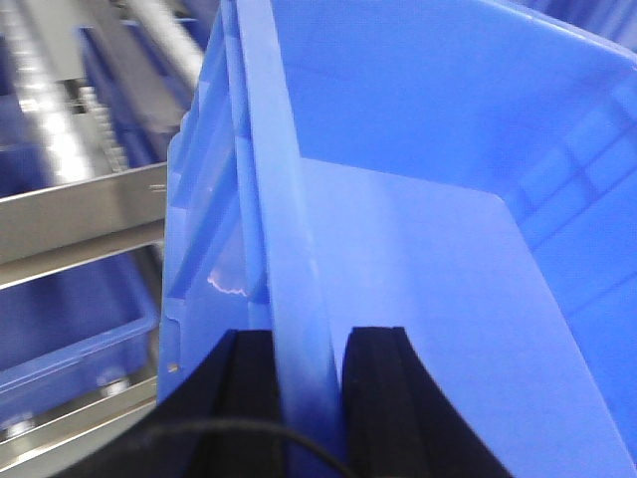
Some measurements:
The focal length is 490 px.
Query: Is the blue bin @ [418, 250] out past 90 cm from the camera? (Y/N)
Result: N
Query: depth from camera for the spot at pixel [453, 189]
[centimeters]
Result: around 43 cm
Query: For the log: distance between the spot at pixel [194, 442] and the blue bin @ [418, 250]? [centimeters]
Result: around 33 cm
Query: What is the distance between the camera and the spot at pixel [235, 295]? [centimeters]
Result: around 17 cm
Query: How far from the camera would you say the spot at pixel [500, 381] is? [centimeters]
Result: around 35 cm
Query: What is the depth separation between the spot at pixel [194, 442] and the spot at pixel [364, 226], the farther of the two? [centimeters]
Result: around 30 cm
Query: depth of the spot at pixel [451, 42]
[centimeters]
Result: around 31 cm
Query: Give the depth of the spot at pixel [570, 433] relative to the camera. [centimeters]
Result: around 35 cm
